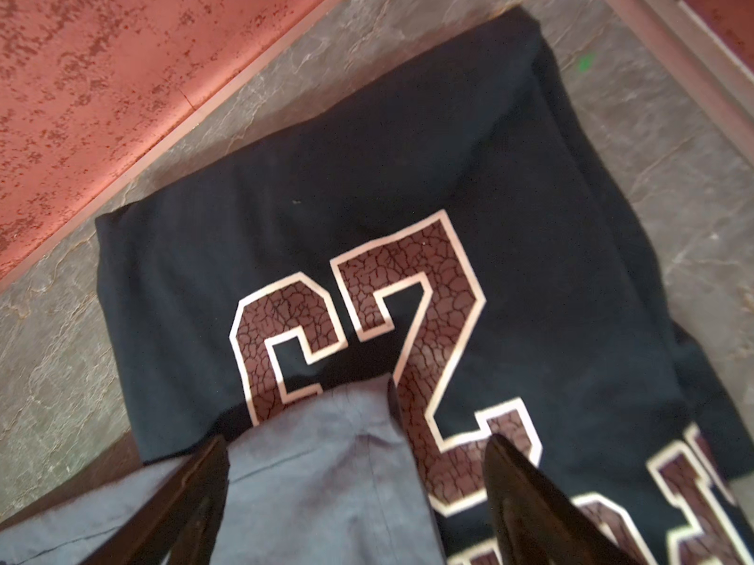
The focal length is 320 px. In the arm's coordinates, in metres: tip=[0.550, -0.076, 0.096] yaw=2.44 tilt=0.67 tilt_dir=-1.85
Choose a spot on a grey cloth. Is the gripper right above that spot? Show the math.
Grey cloth: pixel (327, 495)
Spot straight below the gripper: (378, 427)
Offset right in the image ≈ -0.025 m
Offset up in the image ≈ -0.030 m
Image right, in the arm's axes = (cos(yaw), sin(yaw)) = (cos(2.44), sin(2.44)) = (-0.764, 0.645)
Image up, in the arm's axes = (-sin(yaw), cos(yaw)) = (-0.645, -0.764)
Move = offset right × image right + offset up × image up = -0.025 × (-0.764, 0.645) + (-0.030) × (-0.645, -0.764) = (0.038, 0.007) m
Goal = tip + move = (0.550, -0.076) + (0.038, 0.007) = (0.588, -0.069) m
Length of the move = √(0.038² + 0.007²) = 0.039 m
Lined up (within 0.02 m)? 0.039 ≥ 0.02, so no
